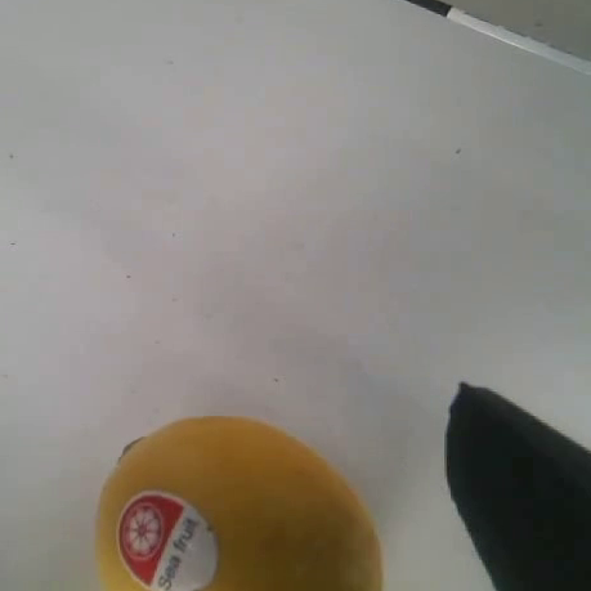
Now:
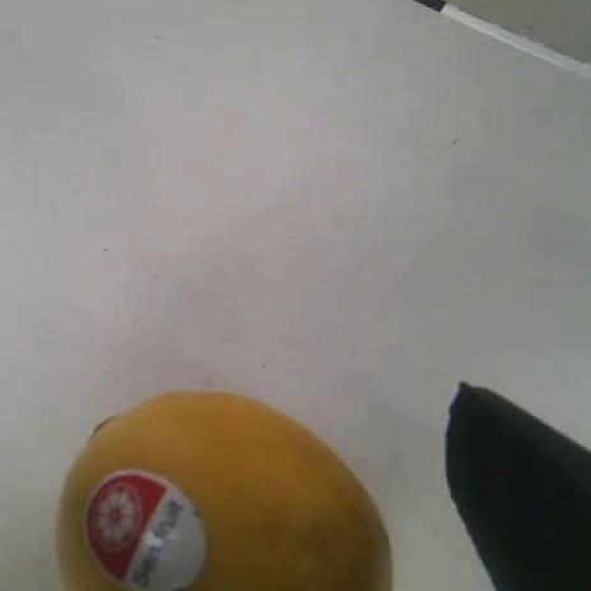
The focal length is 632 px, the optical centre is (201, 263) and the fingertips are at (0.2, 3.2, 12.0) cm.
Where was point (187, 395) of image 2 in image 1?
[202, 422]
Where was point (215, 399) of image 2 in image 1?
[228, 426]
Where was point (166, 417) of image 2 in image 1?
[184, 444]
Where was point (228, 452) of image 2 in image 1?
[236, 474]
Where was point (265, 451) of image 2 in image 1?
[269, 472]
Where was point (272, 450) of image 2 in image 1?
[275, 471]
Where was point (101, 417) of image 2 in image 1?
[127, 438]
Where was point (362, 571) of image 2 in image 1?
[351, 575]
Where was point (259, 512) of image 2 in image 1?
[262, 526]
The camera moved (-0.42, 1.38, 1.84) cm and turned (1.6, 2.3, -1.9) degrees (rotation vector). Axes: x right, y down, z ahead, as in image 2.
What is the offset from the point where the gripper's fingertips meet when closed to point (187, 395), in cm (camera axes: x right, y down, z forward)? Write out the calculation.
Match in image 1: (202, 422)
Lens distortion: small
Corrected for the turn = (202, 422) rotated by (-1.6, -2.3, 1.9) degrees = (171, 441)
Disparity in y = 441 - 395 = 46 px
Pixels from centre = 441 - 263 = 178 px
Depth = (focal length × move down - pixels from centre × move ahead) / disparity = (632 × 1.38 - 178 × 1.84) / 46 = (872.16 - 327.52) / 46 = 544.64 / 46 = 11.8 cm
Right of the camera = (x - centre x) × depth / focal length = (187 - 201) × 11.8 / 632 = -0.3 cm
Down from the camera = (y - centre y) × depth / focal length = (395 - 263) × 11.8 / 632 = 2.5 cm
Offset = (right, down, depth) - fingertips = (-0.3, 2.5, 11.8) - (0.2, 3.2, 12.0) = (-0.5, -0.7, -0.2) cm
Between the fingers? yes
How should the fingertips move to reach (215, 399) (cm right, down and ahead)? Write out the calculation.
Match in image 1: (228, 426)
Lens distortion: small
Corrected for the turn = (228, 426) rotated by (-1.6, -2.3, 1.9) degrees = (197, 445)
Disparity in y = 445 - 399 = 46 px
Pixels from centre = 445 - 263 = 182 px
Depth = (focal length × move down - pixels from centre × move ahead) / disparity = (632 × 1.38 - 182 × 1.84) / 46 = (872.16 - 334.88) / 46 = 537.28 / 46 = 11.7 cm
Right of the camera = (x - centre x) × depth / focal length = (215 - 201) × 11.7 / 632 = 0.3 cm
Down from the camera = (y - centre y) × depth / focal length = (399 - 263) × 11.7 / 632 = 2.5 cm
Offset = (right, down, depth) - fingertips = (0.3, 2.5, 11.7) - (0.2, 3.2, 12.0) = (0.1, -0.7, -0.3) cm
Between the fingers? yes
